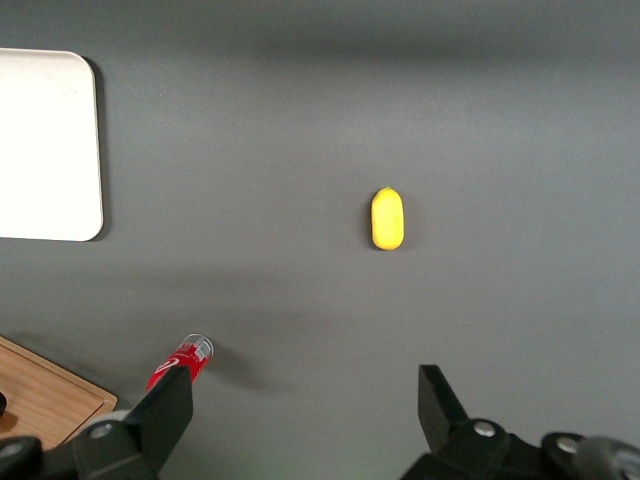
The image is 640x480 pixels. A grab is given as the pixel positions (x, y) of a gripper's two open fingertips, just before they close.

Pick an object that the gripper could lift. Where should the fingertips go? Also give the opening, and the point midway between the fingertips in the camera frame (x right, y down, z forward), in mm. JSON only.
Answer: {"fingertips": [[363, 218], [406, 217]], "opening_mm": 62, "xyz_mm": [86, -32, 551]}

